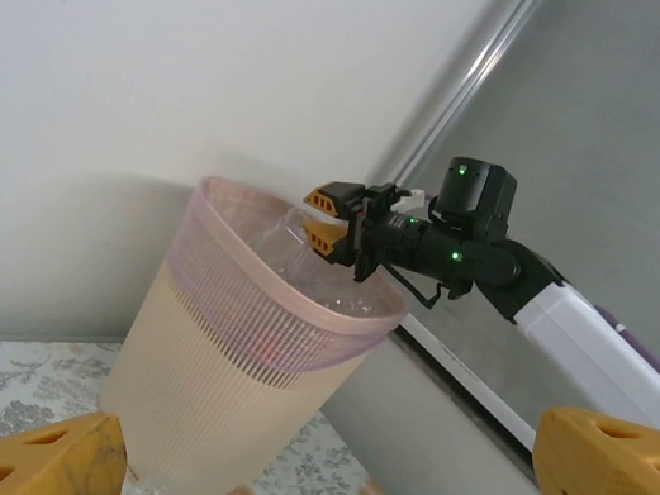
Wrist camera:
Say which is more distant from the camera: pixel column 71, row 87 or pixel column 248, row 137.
Pixel column 248, row 137

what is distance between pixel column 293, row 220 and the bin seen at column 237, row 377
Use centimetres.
27.1 cm

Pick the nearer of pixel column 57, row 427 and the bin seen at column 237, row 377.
Pixel column 57, row 427

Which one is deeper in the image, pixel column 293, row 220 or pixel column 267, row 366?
Pixel column 293, row 220

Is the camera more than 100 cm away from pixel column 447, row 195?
No

